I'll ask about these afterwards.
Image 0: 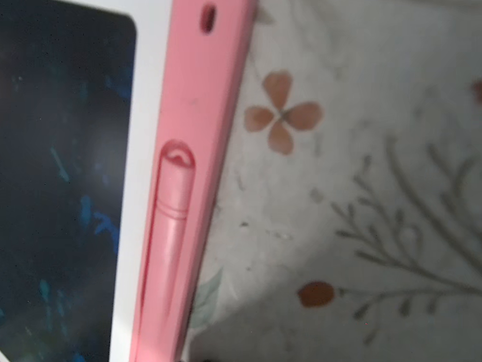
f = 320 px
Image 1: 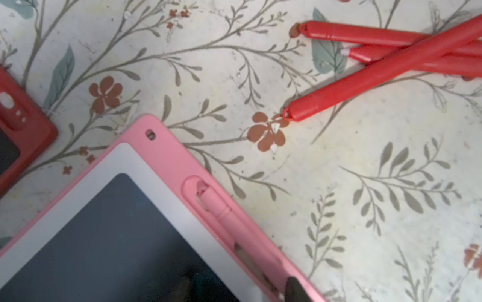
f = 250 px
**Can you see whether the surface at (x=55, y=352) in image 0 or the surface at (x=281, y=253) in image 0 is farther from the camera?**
The surface at (x=55, y=352) in image 0.

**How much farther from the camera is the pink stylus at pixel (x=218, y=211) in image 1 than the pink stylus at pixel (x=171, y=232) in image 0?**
29 mm.

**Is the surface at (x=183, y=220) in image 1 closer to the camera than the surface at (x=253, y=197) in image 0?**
No.

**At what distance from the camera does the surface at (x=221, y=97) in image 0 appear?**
62 mm.

